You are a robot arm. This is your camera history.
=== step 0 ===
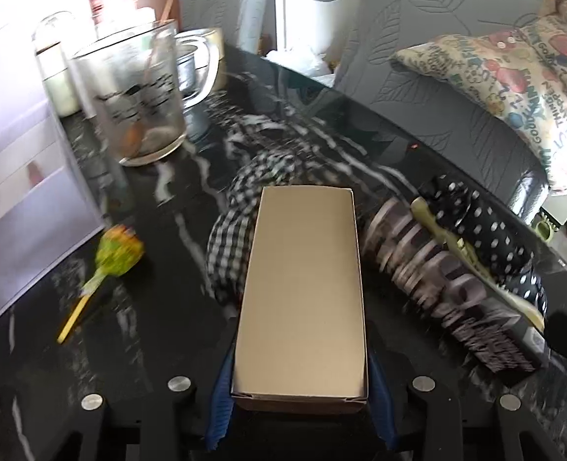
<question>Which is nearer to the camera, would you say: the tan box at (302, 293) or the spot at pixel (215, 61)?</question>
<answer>tan box at (302, 293)</answer>
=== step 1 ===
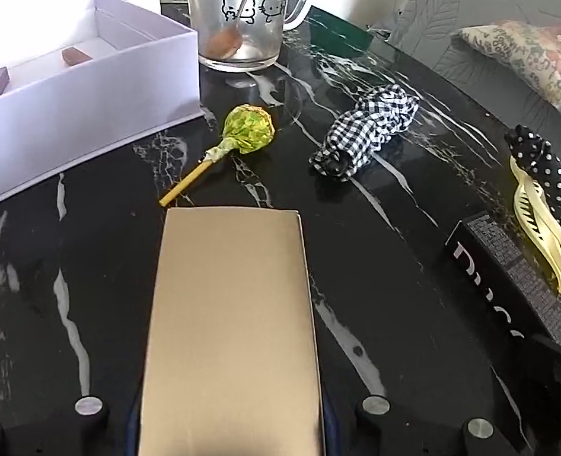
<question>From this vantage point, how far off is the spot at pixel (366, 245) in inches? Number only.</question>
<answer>6.6</answer>
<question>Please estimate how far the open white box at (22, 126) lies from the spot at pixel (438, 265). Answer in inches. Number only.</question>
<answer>8.6</answer>
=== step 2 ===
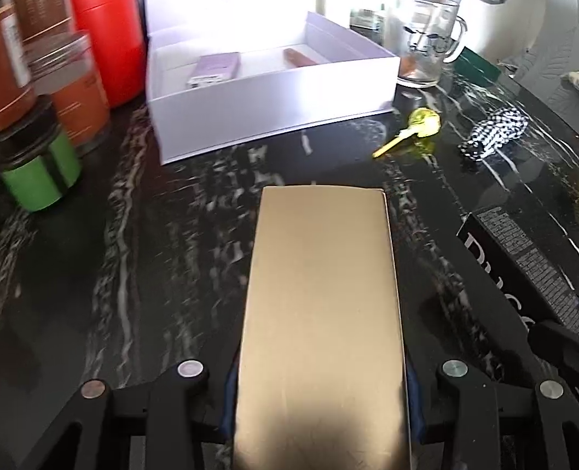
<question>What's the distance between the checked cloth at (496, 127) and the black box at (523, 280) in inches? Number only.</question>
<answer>7.6</answer>
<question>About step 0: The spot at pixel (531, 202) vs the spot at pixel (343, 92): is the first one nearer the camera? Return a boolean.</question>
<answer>True</answer>
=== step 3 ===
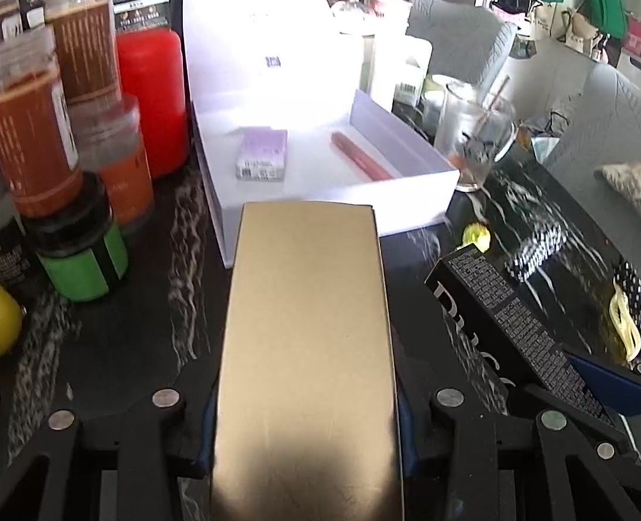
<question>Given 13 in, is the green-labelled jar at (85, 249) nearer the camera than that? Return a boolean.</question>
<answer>True</answer>
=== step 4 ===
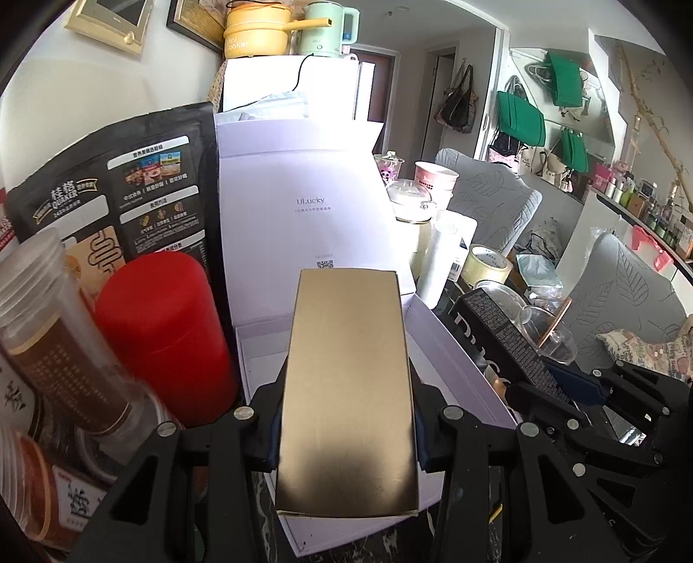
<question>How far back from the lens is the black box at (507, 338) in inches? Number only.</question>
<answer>5.3</answer>
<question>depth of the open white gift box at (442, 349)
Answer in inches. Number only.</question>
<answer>11.6</answer>
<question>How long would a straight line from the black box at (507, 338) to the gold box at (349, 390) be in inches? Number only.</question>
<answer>4.2</answer>
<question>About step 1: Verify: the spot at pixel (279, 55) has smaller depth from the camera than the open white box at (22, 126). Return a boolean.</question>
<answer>False</answer>
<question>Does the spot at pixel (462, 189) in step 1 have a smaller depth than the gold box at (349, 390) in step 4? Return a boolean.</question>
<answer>False</answer>
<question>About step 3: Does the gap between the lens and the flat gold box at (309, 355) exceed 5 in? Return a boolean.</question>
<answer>False</answer>
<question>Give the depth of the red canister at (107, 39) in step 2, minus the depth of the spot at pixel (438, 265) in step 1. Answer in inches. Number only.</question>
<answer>4.4</answer>
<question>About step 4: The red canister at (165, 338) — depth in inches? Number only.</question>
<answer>5.7</answer>
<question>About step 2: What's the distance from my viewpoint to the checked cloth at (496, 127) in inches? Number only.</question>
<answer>9.8</answer>
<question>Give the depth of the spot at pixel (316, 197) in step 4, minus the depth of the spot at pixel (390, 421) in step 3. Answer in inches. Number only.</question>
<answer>9.3</answer>
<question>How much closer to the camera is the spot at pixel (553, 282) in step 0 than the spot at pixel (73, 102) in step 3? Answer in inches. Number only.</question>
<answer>2.7</answer>
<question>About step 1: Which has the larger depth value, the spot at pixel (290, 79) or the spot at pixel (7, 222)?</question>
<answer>spot at pixel (290, 79)</answer>
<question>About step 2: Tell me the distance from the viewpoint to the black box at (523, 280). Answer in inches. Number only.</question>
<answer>4.8</answer>
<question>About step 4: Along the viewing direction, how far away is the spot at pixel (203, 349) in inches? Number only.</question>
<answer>7.1</answer>
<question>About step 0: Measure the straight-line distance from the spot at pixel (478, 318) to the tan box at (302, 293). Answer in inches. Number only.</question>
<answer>3.3</answer>
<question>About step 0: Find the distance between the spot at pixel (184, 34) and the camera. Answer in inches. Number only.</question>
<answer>16.2</answer>
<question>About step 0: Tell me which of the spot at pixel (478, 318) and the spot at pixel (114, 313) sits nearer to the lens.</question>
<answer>spot at pixel (478, 318)</answer>
